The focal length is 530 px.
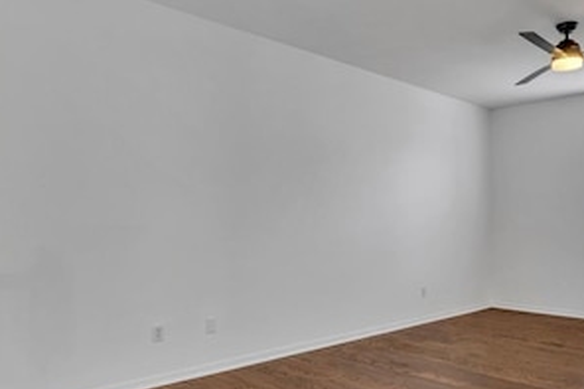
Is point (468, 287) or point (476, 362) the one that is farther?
point (468, 287)

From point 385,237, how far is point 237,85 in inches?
86.7

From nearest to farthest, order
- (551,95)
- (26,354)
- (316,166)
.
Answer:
(26,354), (316,166), (551,95)

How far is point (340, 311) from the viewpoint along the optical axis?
4962 millimetres

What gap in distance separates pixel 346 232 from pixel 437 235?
1519 millimetres

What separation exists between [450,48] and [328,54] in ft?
3.60

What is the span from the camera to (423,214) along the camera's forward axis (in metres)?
5.86

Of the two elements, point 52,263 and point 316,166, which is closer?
point 52,263

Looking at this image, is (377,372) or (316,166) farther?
(316,166)

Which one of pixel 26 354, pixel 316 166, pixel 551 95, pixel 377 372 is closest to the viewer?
pixel 26 354

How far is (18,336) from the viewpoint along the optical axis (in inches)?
130

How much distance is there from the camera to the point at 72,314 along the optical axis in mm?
3491

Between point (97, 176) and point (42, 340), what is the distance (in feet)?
3.48

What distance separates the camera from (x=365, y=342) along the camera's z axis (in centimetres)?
490

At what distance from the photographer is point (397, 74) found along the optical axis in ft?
17.8

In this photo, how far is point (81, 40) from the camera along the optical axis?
12.0 ft

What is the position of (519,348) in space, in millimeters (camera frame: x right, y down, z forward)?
(2059, 1385, 4426)

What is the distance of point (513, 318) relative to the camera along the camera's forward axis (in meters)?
5.79

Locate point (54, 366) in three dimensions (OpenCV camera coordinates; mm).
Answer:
(-1422, 1067, 3403)

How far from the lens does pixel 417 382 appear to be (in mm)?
3639

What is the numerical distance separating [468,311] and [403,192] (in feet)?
6.23

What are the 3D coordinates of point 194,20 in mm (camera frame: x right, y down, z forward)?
(-677, -1262, 4129)

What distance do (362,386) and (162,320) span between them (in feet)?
4.87
